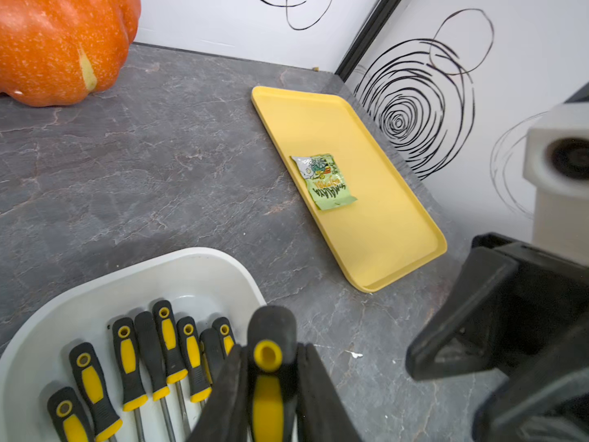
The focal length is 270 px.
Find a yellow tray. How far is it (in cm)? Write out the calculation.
Location: (383, 235)
Edges: (301, 92), (405, 274)
Size in pixels = √((405 - 301)² + (274 - 92)²) = 210 px
Real size ≈ 37.9 cm
Distance = focal length × real size / size in pixels = 270 × 37.9 / 210 = 48.7 cm
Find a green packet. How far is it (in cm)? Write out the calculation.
Location: (318, 169)
Edges: (310, 156), (338, 206)
Size in pixels = √((338 - 310)² + (206 - 156)²) = 57 px
Real size ≈ 9.0 cm
Distance = focal length × real size / size in pixels = 270 × 9.0 / 57 = 42.6 cm
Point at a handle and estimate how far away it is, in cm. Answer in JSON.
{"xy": [84, 363], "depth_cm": 19.4}
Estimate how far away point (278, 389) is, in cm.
7.1
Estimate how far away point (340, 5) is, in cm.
62.9
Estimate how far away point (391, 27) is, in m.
0.69
